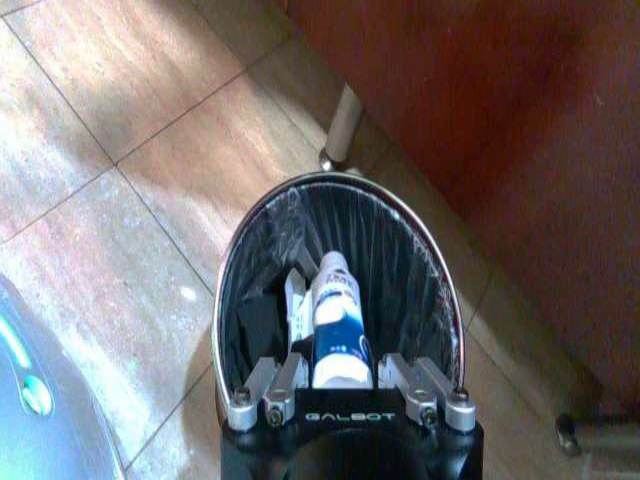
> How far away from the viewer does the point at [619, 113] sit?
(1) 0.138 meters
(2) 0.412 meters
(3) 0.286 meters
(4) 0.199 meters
3
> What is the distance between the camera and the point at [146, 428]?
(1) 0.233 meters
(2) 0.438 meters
2
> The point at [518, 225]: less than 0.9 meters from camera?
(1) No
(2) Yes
2
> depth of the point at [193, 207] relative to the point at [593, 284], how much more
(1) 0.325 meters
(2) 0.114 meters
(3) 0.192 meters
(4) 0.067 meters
3
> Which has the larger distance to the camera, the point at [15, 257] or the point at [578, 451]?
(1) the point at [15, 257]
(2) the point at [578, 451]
2
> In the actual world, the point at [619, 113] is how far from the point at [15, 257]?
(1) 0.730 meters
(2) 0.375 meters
1
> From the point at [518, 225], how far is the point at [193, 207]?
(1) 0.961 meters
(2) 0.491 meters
2
